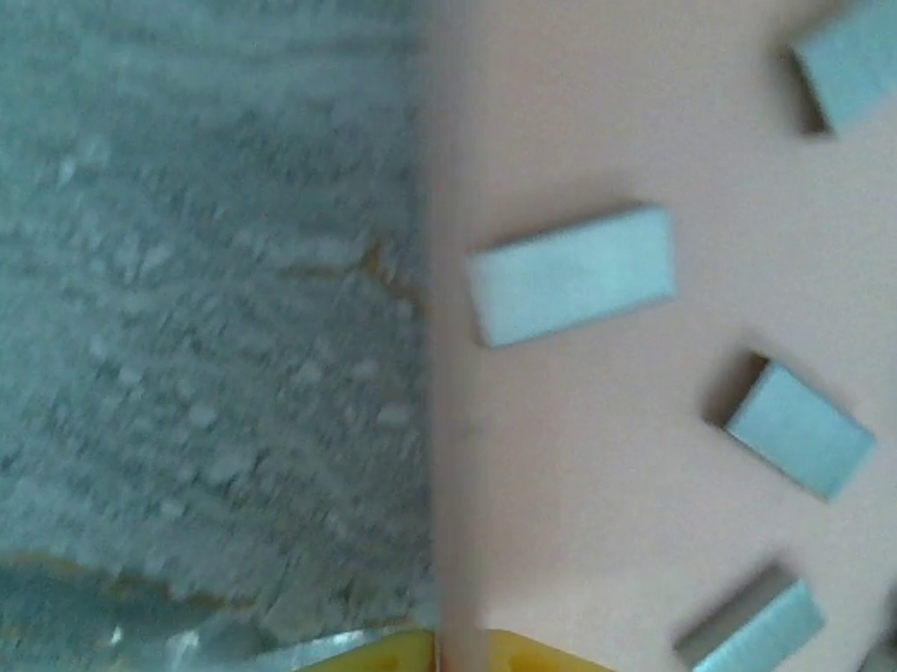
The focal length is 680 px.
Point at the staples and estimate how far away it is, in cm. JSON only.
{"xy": [573, 277], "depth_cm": 8.6}
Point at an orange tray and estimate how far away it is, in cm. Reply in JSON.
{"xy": [609, 518], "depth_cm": 10.3}
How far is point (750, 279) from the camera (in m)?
0.096
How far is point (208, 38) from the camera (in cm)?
7.3
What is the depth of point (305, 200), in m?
0.080
